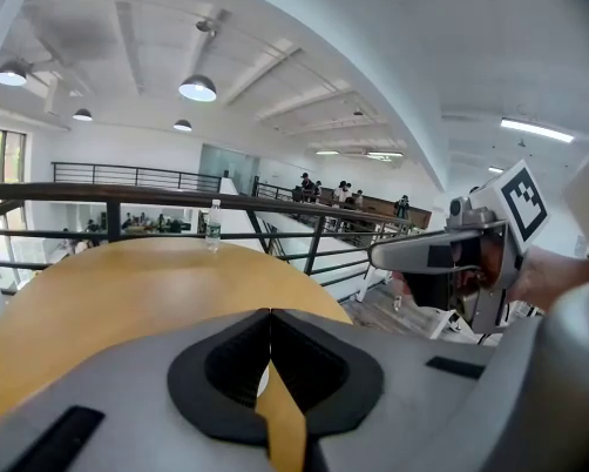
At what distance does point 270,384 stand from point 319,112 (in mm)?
5995

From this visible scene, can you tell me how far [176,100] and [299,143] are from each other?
201.37 inches

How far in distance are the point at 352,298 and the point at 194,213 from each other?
17.413 ft

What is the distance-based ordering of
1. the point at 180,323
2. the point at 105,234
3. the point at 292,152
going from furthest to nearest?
the point at 292,152 → the point at 105,234 → the point at 180,323

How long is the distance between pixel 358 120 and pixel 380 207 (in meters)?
3.170

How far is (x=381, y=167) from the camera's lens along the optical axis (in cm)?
607.7

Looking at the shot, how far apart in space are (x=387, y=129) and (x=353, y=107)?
50.28 inches

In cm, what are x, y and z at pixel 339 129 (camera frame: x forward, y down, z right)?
(543.4, -357.2, 162.7)

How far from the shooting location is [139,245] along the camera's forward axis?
0.582 m

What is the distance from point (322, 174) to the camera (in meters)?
7.185

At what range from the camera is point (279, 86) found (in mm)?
3769

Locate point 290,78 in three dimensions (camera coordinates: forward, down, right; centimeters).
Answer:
(334.8, -377.4, 2.3)

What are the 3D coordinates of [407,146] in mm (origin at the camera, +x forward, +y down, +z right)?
(2481, -1403, 1879)

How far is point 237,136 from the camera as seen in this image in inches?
223.28

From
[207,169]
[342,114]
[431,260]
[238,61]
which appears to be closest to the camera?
[431,260]

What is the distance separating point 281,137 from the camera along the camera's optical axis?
6659mm

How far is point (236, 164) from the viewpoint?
6.380 metres

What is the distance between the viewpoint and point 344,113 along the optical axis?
444.5cm

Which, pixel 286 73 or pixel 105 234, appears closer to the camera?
pixel 105 234

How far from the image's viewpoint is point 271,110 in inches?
200.45

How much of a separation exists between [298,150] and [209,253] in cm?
767.5

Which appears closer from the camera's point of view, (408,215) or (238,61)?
(238,61)

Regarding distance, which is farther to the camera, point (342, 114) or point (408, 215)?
point (408, 215)
